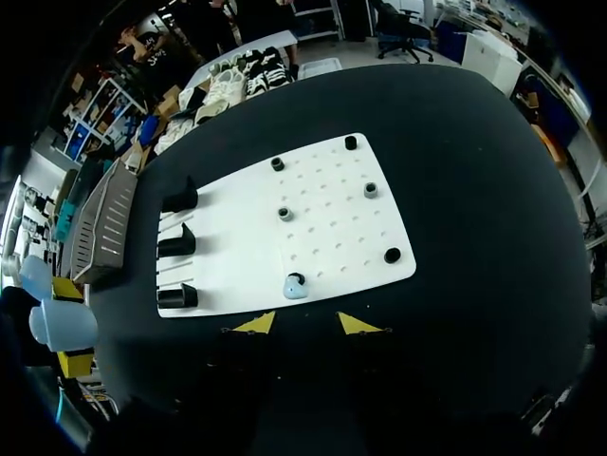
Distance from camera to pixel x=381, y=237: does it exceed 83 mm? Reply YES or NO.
YES
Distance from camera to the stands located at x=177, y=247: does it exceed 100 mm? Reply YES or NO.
YES
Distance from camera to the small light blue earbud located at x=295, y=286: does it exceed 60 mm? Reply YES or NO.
YES
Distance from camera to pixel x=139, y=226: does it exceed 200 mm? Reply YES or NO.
YES
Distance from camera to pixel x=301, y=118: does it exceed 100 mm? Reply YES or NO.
YES
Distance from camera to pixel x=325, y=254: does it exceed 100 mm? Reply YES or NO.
YES
